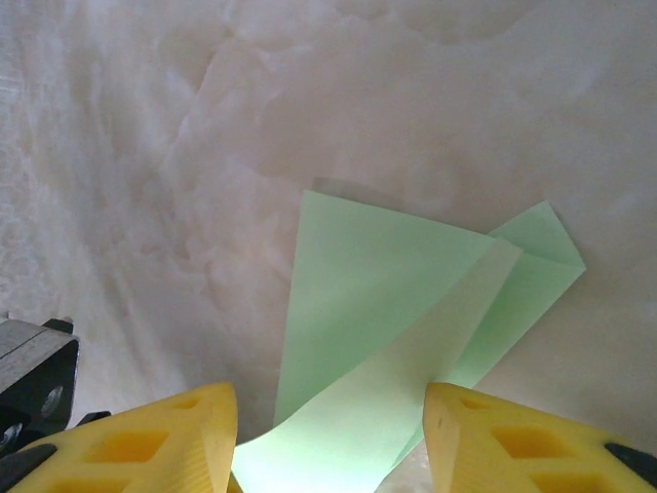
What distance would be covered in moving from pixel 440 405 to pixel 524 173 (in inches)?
2.14

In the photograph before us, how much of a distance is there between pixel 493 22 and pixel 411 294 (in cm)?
7.0

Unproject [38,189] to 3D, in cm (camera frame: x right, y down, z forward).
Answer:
(-23.9, -5.1, 32.9)

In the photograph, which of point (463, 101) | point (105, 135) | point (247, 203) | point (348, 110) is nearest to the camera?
point (463, 101)

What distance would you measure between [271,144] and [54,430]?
13.6cm

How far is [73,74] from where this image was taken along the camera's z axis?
0.250 metres

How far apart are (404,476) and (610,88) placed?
4.58 inches

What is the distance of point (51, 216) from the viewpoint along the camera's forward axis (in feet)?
1.038

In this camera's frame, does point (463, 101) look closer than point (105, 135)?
Yes

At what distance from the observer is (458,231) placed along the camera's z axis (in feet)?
0.337

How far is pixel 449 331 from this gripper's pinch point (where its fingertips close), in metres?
0.033

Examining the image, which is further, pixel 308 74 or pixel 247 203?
pixel 247 203

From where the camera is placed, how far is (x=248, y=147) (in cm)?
15.2

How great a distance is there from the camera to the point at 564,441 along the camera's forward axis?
6.5cm

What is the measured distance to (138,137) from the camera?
0.206 m

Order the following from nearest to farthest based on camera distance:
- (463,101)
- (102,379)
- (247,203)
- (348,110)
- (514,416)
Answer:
1. (514,416)
2. (463,101)
3. (348,110)
4. (247,203)
5. (102,379)

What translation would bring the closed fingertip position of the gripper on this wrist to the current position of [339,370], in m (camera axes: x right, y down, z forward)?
(0.003, 0.004, 0.041)

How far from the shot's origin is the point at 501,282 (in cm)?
9.6

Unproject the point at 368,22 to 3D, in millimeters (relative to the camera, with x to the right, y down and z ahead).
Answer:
(11, -64, 112)

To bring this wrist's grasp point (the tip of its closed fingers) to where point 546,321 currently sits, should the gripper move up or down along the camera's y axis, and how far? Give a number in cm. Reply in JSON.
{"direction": "up", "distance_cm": 1.9}

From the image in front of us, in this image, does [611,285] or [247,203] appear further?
[247,203]

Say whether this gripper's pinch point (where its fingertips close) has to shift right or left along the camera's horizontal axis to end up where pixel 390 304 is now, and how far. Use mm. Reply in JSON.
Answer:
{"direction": "right", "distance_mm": 17}

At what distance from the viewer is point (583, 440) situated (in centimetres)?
6.5

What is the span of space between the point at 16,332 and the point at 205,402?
0.097 meters

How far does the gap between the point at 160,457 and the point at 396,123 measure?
0.308 ft

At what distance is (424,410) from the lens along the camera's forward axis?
0.093m

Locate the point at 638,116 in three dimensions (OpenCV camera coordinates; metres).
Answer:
(0.060, -0.026, 0.077)
